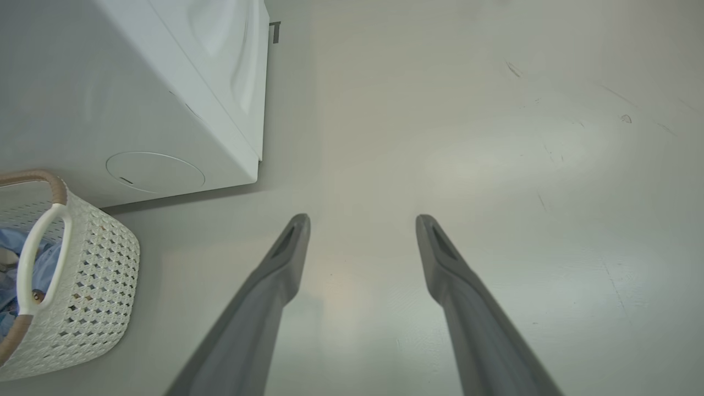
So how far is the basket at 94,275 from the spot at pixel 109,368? Around 13.2 cm
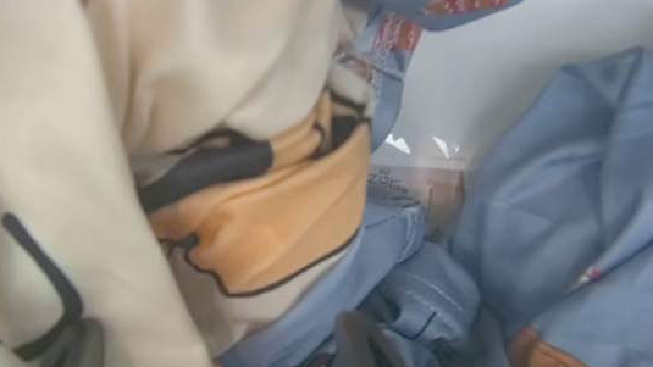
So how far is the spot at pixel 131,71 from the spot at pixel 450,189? Around 11.5 cm
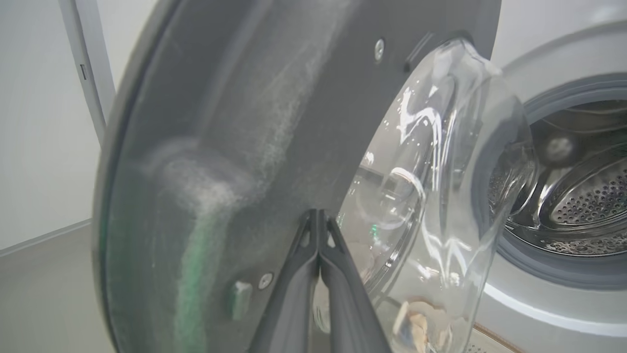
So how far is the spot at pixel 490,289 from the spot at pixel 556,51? Around 41.0 cm
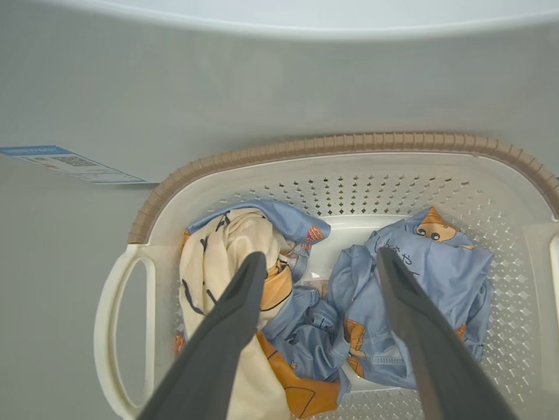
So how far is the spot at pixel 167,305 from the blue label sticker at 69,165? Around 16.2 cm
